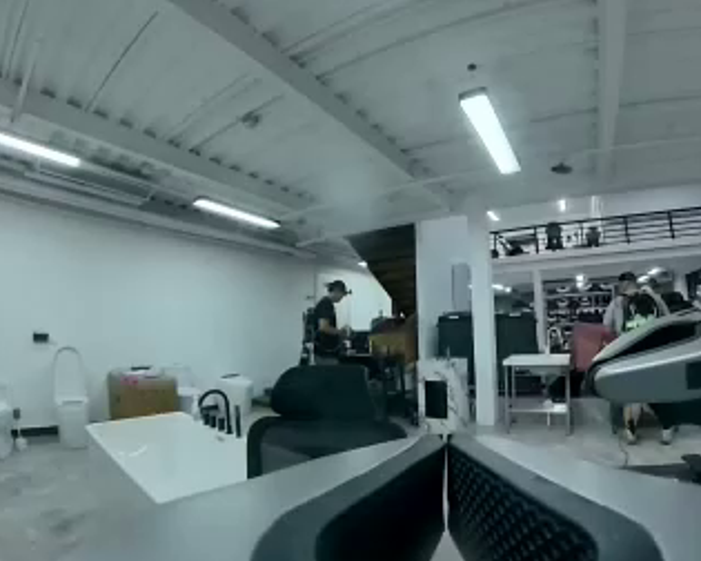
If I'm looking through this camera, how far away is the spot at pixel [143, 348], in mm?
~4330mm
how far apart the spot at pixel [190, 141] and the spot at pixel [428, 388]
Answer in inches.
~144.0in
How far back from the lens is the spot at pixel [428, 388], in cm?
~382.5cm
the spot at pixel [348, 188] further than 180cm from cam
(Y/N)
Y
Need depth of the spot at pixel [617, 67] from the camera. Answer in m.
~1.430m
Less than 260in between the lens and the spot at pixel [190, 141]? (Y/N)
Y
